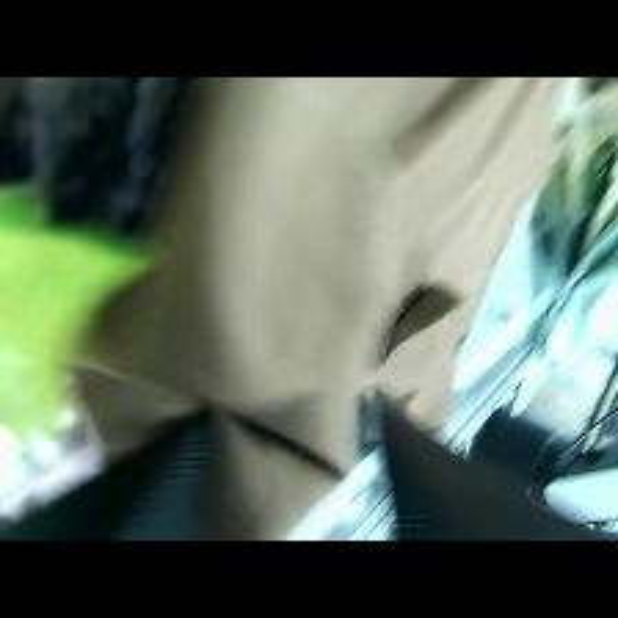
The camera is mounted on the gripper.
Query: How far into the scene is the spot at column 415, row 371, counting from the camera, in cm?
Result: I'd estimate 51.5 cm.
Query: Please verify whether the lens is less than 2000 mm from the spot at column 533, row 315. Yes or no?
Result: Yes
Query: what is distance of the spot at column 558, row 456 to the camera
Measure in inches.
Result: 29.6 in, roughly.
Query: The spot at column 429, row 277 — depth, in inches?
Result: About 20.0 in.
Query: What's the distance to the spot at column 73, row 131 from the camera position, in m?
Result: Somewhere near 0.225 m.
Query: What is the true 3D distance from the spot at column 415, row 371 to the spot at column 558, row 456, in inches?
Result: Approximately 13.3 in.
